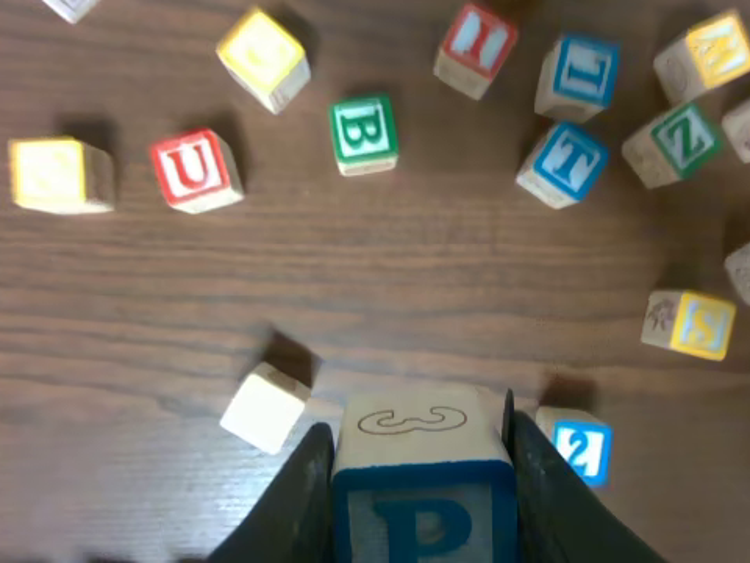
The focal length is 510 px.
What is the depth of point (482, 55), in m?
0.25
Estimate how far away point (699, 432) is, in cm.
28.8
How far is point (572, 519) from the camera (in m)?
0.06
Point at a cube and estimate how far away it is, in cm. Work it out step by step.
Location: (260, 52)
Edge pixels: (243, 85), (288, 35)
Size in pixels = √((288 - 243)² + (85 - 35)²) = 67 px
Actual size ≈ 3.2 cm
Distance from the camera = focal length · actual size / size in pixels = 510 · 3.2 / 67 = 24.4 cm
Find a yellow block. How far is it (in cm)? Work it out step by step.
Location: (717, 39)
Edge pixels: (693, 62), (747, 37)
Size in pixels = √((747 - 693)² + (62 - 37)²) = 60 px
Actual size ≈ 3.1 cm
Distance from the camera = focal length · actual size / size in pixels = 510 · 3.1 / 60 = 26.4 cm
